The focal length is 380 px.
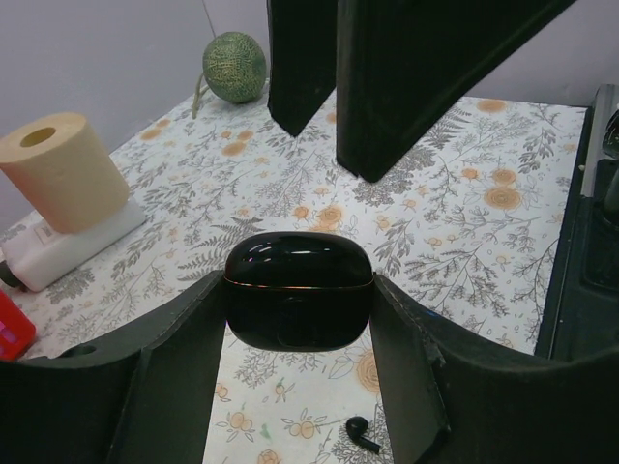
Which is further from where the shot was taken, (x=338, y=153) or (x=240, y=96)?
(x=240, y=96)

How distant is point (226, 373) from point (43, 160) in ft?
0.97

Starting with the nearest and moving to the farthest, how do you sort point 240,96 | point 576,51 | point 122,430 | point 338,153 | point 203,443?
point 122,430, point 338,153, point 203,443, point 576,51, point 240,96

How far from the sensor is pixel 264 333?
0.13m

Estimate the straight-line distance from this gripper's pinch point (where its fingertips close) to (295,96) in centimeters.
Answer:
7.6

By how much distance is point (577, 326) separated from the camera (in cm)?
32.3

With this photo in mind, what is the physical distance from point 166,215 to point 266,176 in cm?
15.1

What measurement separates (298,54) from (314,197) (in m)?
0.35

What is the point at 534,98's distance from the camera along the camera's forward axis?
1.979 ft

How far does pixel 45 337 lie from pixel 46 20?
492 millimetres

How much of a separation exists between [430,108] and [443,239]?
13.98 inches

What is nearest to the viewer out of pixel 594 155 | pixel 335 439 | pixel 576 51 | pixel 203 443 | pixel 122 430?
pixel 122 430

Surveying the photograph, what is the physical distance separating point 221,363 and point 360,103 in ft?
1.07

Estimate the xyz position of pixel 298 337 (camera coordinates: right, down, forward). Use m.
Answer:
(-0.001, 0.035, 0.132)

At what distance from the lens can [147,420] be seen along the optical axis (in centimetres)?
7.1

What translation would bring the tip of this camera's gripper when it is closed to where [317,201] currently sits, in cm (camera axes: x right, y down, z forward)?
(2.2, -6.2, 34.7)

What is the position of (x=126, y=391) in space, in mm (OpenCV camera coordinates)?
(-29, 26, 63)

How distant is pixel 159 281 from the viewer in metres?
0.45

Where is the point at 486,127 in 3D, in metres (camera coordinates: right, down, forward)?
(0.269, -0.157, 0.547)

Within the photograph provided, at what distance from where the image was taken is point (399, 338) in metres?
0.10

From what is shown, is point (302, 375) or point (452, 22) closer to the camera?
point (452, 22)

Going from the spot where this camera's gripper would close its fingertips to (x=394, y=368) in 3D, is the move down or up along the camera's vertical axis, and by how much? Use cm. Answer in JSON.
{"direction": "down", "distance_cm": 1.9}

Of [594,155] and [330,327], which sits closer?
[330,327]

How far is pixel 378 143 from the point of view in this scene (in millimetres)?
86

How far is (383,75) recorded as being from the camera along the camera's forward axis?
0.08 metres

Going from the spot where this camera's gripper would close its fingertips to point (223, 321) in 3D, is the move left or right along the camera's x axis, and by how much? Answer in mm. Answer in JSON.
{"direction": "left", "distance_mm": 27}

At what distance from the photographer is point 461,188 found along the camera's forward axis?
18.32 inches
